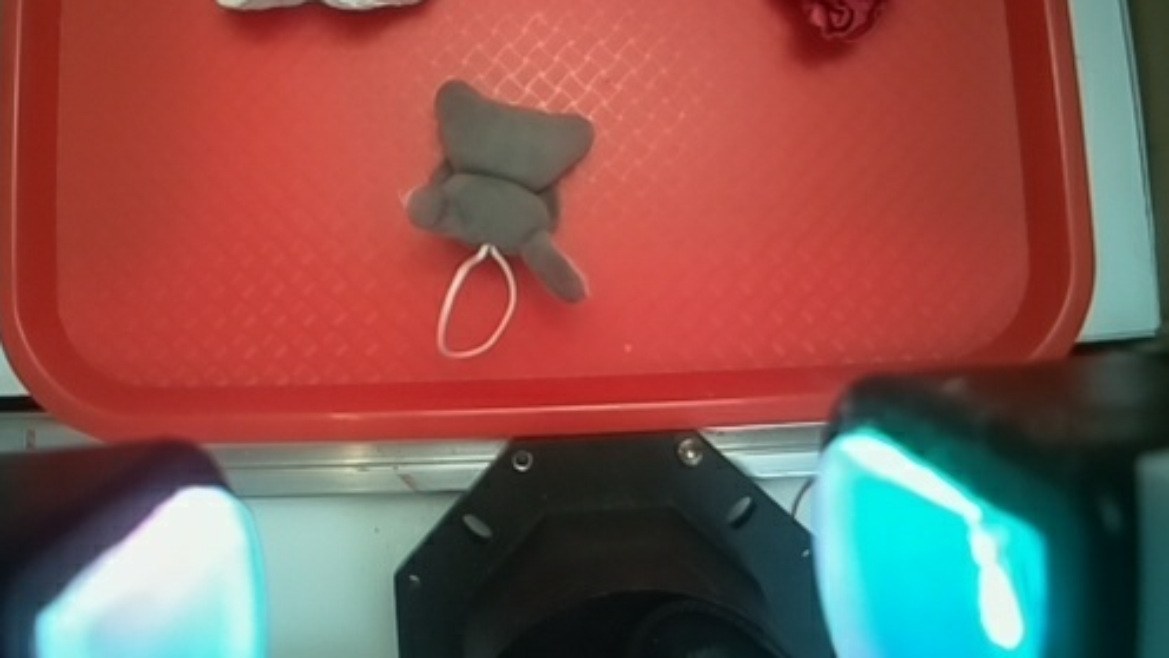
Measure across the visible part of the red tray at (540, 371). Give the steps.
Actual size ≈ 40.5 cm
Opposite edges: (0, 66), (1067, 26)
Apparent size = √((1067 - 0)² + (66 - 26)²) = 1068 px
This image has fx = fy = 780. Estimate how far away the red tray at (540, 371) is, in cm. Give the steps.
Distance = focal length · actual size / apparent size = 780 · 40.5 / 1068 = 29.6 cm
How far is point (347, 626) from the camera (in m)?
0.286
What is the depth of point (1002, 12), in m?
0.301
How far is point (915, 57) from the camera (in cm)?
29.9
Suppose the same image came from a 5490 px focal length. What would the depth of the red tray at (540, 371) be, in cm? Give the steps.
Distance = focal length · actual size / apparent size = 5490 · 40.5 / 1068 = 208.2 cm
